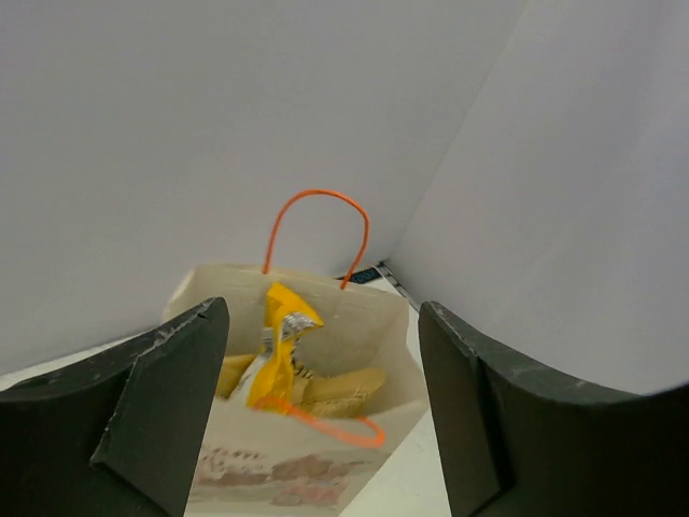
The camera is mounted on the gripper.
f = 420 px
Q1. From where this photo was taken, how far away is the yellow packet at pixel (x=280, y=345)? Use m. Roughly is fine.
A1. 0.36 m

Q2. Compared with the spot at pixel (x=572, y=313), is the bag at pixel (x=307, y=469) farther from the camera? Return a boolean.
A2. false

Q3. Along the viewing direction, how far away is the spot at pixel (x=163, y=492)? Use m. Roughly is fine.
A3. 0.10 m

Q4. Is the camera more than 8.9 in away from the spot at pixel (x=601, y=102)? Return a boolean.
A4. true

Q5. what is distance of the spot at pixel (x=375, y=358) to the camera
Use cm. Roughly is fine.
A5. 41 cm

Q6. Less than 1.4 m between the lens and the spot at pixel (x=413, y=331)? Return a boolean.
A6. true

